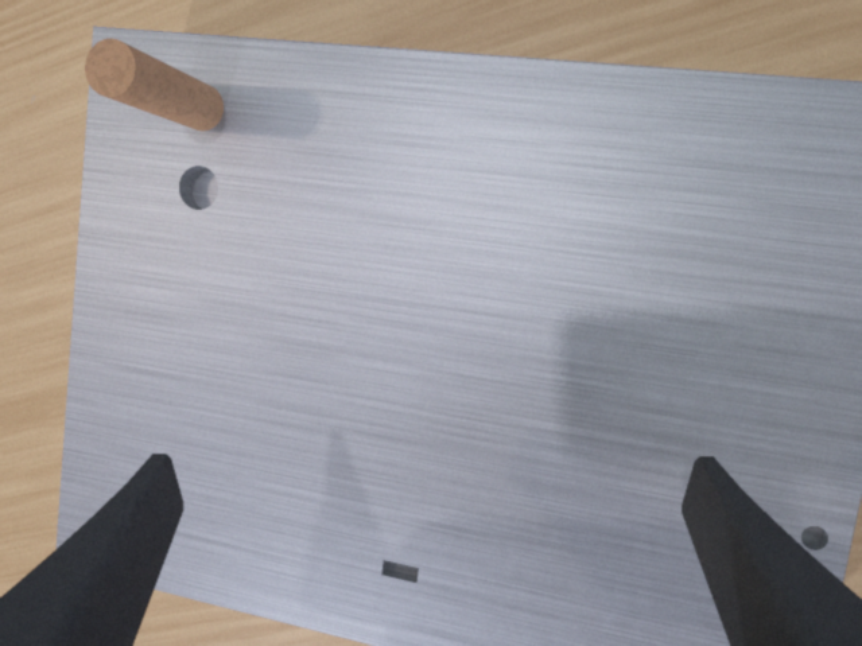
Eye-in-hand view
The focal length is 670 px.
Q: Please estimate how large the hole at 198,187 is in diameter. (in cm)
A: 1.2 cm
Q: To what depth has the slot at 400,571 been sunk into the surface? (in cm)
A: 0.4 cm
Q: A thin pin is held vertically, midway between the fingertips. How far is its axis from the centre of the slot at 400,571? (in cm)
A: 4.8 cm
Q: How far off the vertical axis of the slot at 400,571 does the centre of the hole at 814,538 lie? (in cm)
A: 9.8 cm
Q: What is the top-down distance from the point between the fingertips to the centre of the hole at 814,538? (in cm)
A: 8.1 cm
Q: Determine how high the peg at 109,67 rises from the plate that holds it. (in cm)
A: 3.6 cm
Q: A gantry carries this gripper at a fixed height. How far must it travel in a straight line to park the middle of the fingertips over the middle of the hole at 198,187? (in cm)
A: 9.3 cm
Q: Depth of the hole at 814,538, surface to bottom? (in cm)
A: 0.4 cm
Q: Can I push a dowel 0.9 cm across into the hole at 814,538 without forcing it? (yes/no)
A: no
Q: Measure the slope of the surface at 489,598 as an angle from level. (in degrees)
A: 0 deg
